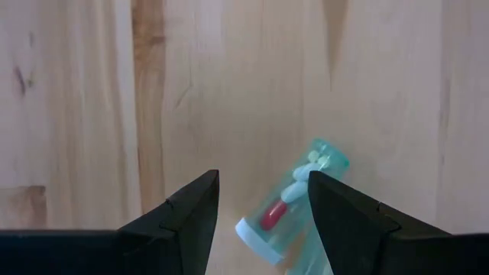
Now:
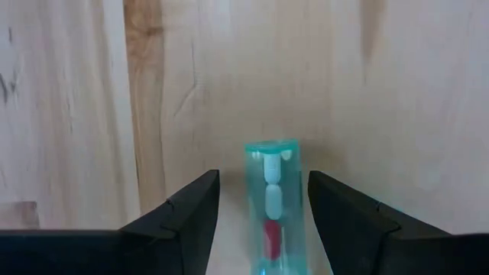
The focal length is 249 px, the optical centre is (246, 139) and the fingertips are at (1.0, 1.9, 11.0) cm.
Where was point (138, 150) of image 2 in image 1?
[140, 143]
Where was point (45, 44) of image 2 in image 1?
[61, 48]
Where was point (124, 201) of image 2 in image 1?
[126, 190]
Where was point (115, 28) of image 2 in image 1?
[124, 37]
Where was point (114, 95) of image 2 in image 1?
[120, 93]
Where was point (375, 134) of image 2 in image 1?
[338, 132]
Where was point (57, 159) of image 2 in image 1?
[67, 149]
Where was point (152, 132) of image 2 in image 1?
[153, 127]
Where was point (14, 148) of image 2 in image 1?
[28, 137]
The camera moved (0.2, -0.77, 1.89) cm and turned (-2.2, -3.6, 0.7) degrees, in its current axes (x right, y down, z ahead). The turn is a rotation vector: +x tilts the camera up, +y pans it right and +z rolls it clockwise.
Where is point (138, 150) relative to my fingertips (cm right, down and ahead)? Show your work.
Same point in image 1: (140, 143)
Lens distortion: small
Corrected for the turn = (140, 143) rotated by (2.2, 3.6, -0.7) degrees = (158, 135)
Disparity in x = 158 - 138 = 20 px
Pixels from centre = 158 - 246 = -88 px
Depth = (focal length * move right - pixels from centre * move ahead) / disparity = (249 * 0.2 - (-88) * 1.89) / 20 = (49.8 - (-166.32)) / 20 = 216.12 / 20 = 10.8 cm
Right of the camera = (x - centre x) * depth / focal length = (138 - 246) * 10.8 / 249 = -4.7 cm
Down from the camera = (y - centre y) * depth / focal length = (150 - 139) * 10.8 / 249 = 0.5 cm
Offset = (right, down, depth) - fingertips = (-4.7, 0.5, 10.8) - (1.0, 1.9, 11.0) = (-5.7, -1.4, -0.2) cm
Is that point where the fingertips would close? no
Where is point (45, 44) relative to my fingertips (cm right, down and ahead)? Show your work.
Same point in image 1: (61, 48)
Lens distortion: small
Corrected for the turn = (61, 48) rotated by (2.2, 3.6, -0.7) degrees = (81, 43)
Disparity in x = 81 - 45 = 36 px
Pixels from centre = 81 - 246 = -165 px
Depth = (focal length * move right - pixels from centre * move ahead) / disparity = (249 * 0.2 - (-165) * 1.89) / 36 = (49.8 - (-311.85)) / 36 = 361.65 / 36 = 10.0 cm
Right of the camera: about -8.2 cm
Down from the camera: about -3.9 cm
Offset = (right, down, depth) - fingertips = (-8.2, -3.9, 10.0) - (1.0, 1.9, 11.0) = (-9.2, -5.8, -1.0) cm
Is that point where the fingertips would close? no
